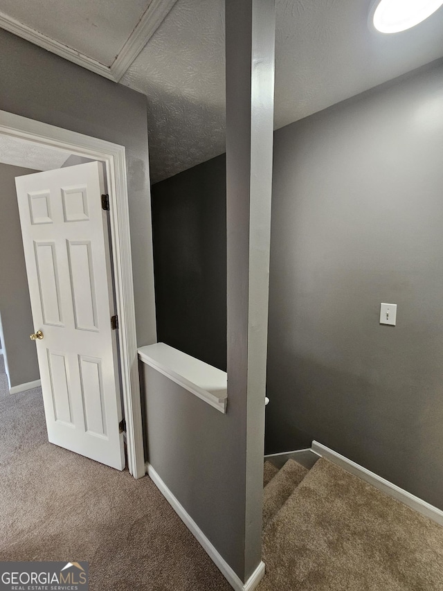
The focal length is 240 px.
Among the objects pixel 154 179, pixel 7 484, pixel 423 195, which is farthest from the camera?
pixel 154 179

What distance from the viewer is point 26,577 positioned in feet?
3.64

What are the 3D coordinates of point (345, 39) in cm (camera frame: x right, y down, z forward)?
(54, -111, 104)

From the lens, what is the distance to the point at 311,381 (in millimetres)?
1797

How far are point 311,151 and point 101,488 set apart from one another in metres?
2.62

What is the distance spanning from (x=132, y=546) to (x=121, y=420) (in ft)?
2.10

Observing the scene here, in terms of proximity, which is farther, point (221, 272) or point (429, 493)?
point (221, 272)

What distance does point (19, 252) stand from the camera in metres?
2.69

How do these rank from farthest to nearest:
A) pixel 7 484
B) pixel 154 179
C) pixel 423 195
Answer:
pixel 154 179 → pixel 7 484 → pixel 423 195

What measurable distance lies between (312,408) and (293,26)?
2.15 metres

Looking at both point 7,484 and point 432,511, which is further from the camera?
point 7,484

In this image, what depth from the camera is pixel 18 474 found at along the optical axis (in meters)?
1.68

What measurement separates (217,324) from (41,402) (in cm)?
204

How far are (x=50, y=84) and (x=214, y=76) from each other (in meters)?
0.79

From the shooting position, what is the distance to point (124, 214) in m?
1.41

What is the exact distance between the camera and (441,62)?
116 cm

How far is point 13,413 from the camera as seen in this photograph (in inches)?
92.8

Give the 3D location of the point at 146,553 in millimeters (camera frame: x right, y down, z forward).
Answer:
(-372, 1279, 1198)

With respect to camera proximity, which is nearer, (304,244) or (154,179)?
(304,244)

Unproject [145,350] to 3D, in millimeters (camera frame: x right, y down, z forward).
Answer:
(-484, 346, 1530)

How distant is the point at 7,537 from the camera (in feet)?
4.18

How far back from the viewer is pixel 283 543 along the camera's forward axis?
3.94 feet

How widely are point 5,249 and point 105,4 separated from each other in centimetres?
262
